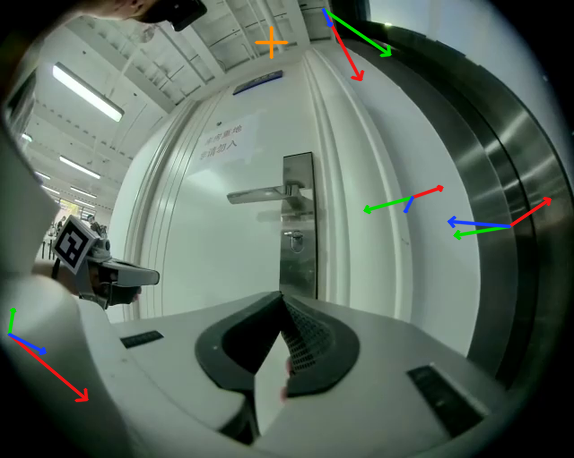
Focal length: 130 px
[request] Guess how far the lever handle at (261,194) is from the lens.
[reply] approx. 22.3 centimeters
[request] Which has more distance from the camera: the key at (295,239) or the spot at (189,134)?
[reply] the spot at (189,134)
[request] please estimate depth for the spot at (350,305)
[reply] approx. 16.8 centimeters
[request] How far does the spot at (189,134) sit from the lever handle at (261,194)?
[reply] approx. 76.4 centimeters
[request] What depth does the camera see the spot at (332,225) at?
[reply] approx. 21.1 centimeters
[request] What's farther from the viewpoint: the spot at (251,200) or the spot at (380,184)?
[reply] the spot at (251,200)
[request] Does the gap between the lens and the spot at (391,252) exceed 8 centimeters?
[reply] yep
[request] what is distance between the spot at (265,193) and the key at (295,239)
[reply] approx. 9.8 centimeters
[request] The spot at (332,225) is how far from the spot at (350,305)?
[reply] approx. 12.4 centimeters
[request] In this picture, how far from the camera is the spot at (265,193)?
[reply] approx. 21.9 centimeters
